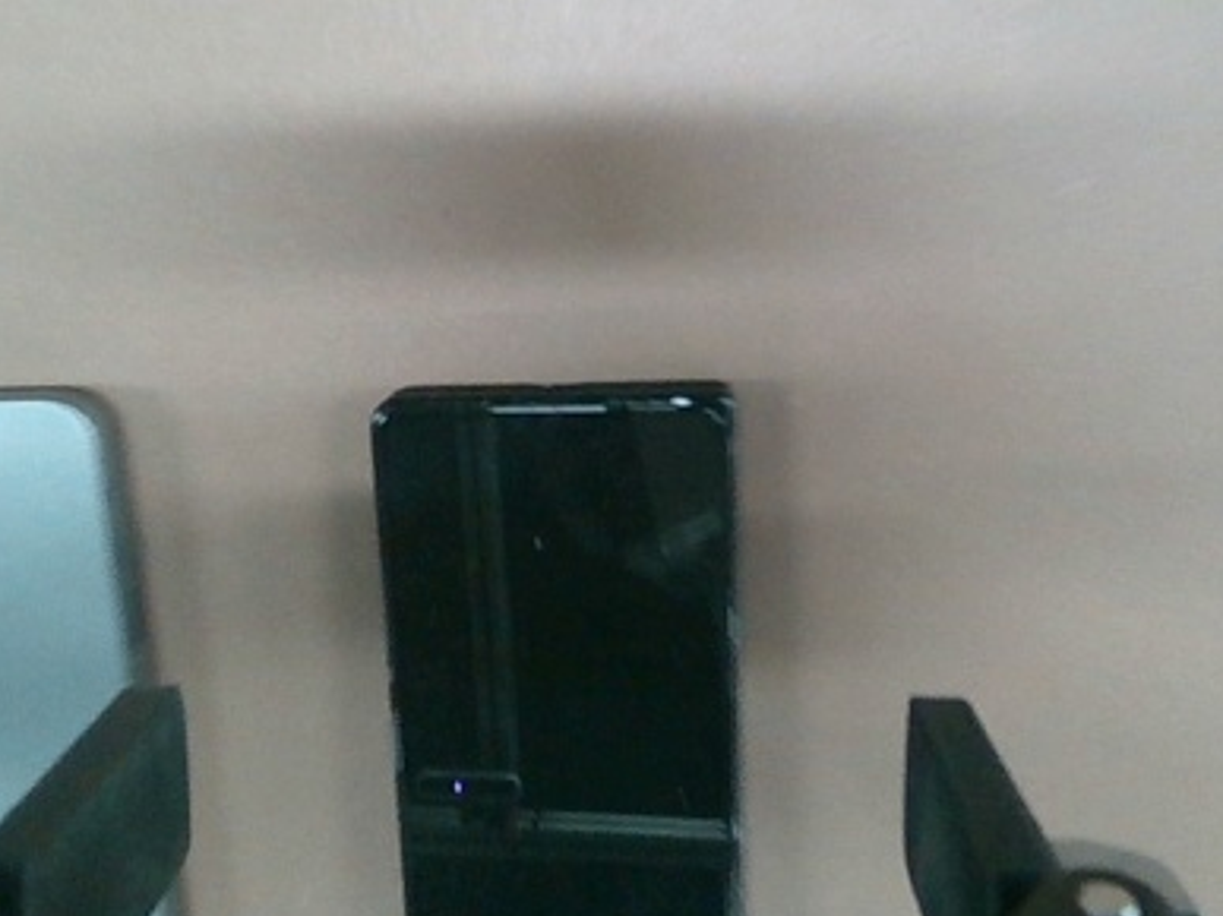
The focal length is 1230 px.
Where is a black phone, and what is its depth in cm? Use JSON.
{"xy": [557, 519], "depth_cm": 23.3}
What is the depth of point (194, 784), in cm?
25.6
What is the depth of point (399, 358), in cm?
23.8
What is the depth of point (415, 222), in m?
0.23
